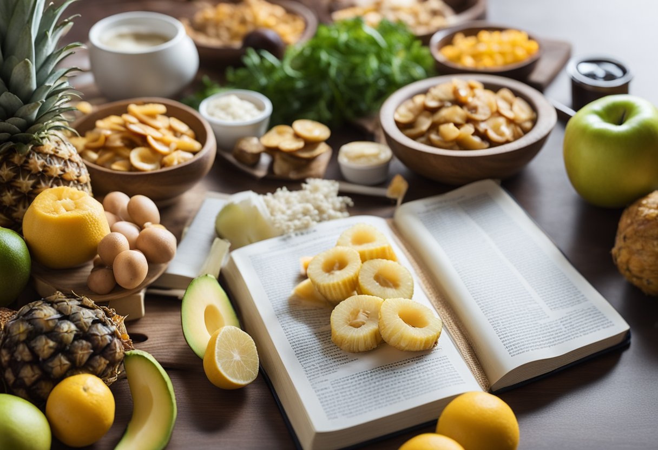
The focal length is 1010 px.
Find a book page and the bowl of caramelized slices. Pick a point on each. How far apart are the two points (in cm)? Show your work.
Book page: at (329, 364), depth ~ 80.7 cm
Bowl of caramelized slices: at (466, 126), depth ~ 97.4 cm
Gap across the image ~ 24.6 cm
Depth gap = 97.4 - 80.7 = 16.7 cm
Distance = sqrt(gap across the image**2 + depth gap**2) = sqrt(24.6**2 + 16.7**2) = 29.7 cm
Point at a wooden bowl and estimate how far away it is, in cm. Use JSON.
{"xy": [468, 159], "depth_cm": 95.1}
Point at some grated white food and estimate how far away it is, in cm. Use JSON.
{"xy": [307, 205], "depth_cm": 94.0}
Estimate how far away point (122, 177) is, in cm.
92.8
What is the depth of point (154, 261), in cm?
86.8
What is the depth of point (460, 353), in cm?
82.5
